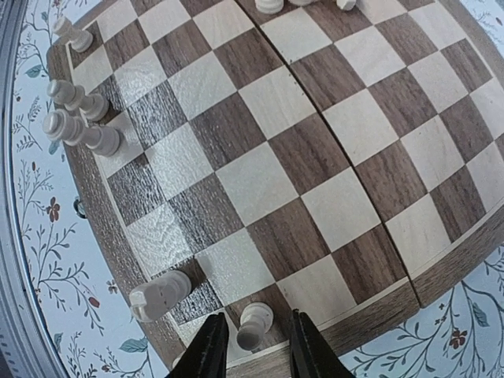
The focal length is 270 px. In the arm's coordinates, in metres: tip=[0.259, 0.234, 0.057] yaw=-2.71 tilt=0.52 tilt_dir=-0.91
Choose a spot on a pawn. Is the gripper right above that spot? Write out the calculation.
Pawn: pixel (256, 319)
Where the gripper would land: (264, 300)
Offset right in the picture: about -0.003 m
Offset up in the picture: about -0.005 m
Picture right, in the arm's axes = (cos(yaw), sin(yaw)) = (cos(-2.71), sin(-2.71)) = (-0.908, -0.418)
Picture up, in the arm's axes = (-sin(yaw), cos(yaw)) = (0.418, -0.908)
Move = offset right * picture right + offset up * picture up = -0.003 * (-0.908, -0.418) + (-0.005) * (0.418, -0.908) = (0.001, 0.006) m
Goal = tip + move = (0.259, 0.234) + (0.001, 0.006) = (0.260, 0.240) m
Distance to move = sqrt(0.001^2 + 0.006^2) = 0.006 m
Lined up (within 0.02 m)? 0.006 < 0.02, so yes
